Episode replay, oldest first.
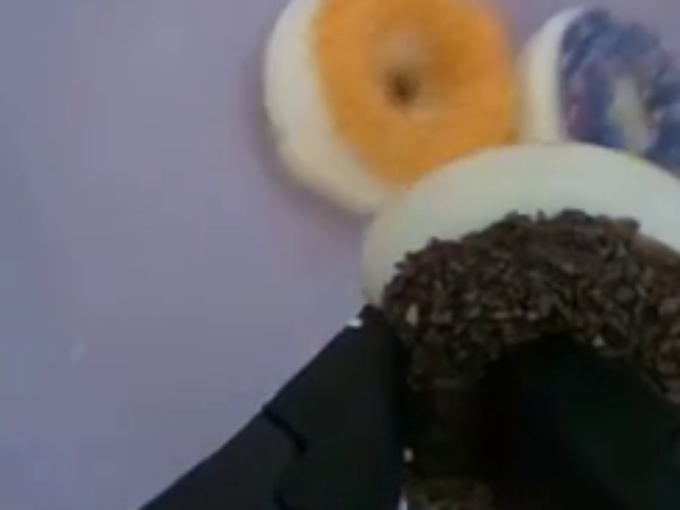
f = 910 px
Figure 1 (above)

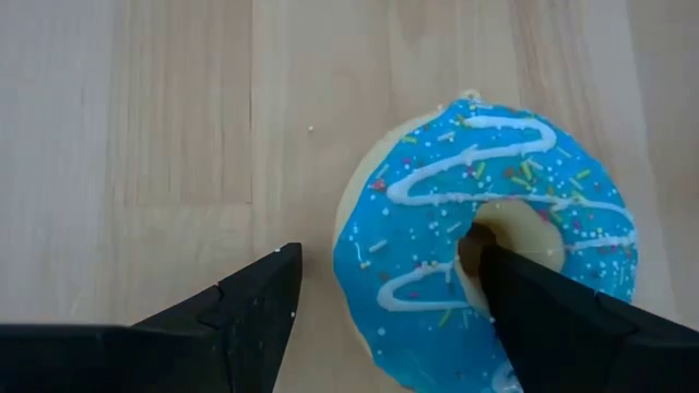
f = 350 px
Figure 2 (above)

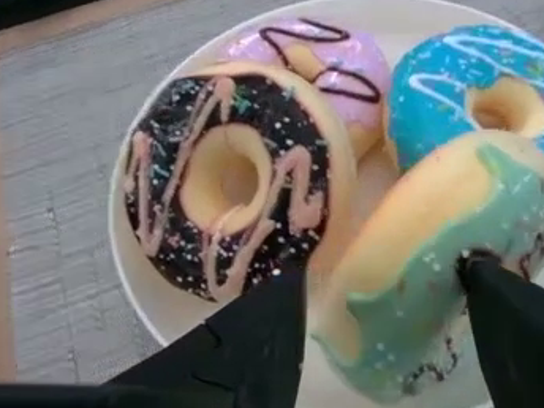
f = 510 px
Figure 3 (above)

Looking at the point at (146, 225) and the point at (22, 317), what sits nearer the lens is the point at (146, 225).
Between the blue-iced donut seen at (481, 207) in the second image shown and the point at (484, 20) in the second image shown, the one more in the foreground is the blue-iced donut seen at (481, 207) in the second image shown.
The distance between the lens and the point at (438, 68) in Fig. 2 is 0.126 m.
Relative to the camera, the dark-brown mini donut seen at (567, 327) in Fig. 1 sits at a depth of 0.091 m.
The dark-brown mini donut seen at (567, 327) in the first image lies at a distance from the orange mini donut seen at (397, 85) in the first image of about 0.078 m.
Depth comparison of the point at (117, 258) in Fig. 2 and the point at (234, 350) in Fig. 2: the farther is the point at (117, 258) in Fig. 2.
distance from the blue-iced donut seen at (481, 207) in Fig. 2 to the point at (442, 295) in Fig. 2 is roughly 0.024 m
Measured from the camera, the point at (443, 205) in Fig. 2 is 0.088 m away.
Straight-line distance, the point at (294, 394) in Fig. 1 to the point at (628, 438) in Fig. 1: 0.028 m.
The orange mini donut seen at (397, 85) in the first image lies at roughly 0.158 m from the camera.
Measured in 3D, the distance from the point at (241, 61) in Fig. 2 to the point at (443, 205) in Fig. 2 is 0.083 m.
